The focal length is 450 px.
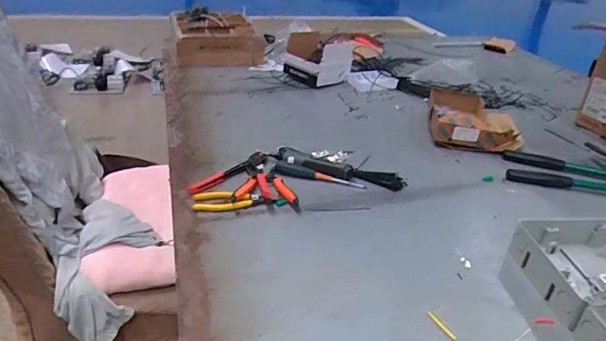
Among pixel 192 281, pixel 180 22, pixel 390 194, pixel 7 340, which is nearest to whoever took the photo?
pixel 192 281

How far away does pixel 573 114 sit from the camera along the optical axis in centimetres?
128.3

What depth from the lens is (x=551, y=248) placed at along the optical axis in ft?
2.239

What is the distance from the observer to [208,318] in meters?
0.593

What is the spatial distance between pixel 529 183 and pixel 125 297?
0.837 meters

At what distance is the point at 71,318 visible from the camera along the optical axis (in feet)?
2.589

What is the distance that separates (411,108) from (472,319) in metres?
0.766

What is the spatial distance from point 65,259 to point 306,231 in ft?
1.536

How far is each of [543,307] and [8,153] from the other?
88.6cm

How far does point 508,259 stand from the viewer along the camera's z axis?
28.88 inches

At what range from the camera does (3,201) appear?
68.7 centimetres

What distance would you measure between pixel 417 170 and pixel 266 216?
1.228ft

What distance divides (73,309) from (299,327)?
446mm

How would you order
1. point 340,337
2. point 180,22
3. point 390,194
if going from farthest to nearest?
point 180,22 → point 390,194 → point 340,337

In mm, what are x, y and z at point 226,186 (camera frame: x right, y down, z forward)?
(-142, 30, 845)

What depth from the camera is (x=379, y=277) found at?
673 millimetres

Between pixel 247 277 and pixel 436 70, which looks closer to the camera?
pixel 247 277

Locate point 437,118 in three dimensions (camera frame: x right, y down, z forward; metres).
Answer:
(0.323, -0.125, 1.086)

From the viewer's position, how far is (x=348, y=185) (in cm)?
89.7

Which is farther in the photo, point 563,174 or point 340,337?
point 563,174

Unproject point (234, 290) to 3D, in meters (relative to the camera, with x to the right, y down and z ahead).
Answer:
(-0.096, 0.167, 0.634)

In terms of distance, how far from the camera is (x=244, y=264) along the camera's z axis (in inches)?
26.66

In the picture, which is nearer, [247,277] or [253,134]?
[247,277]
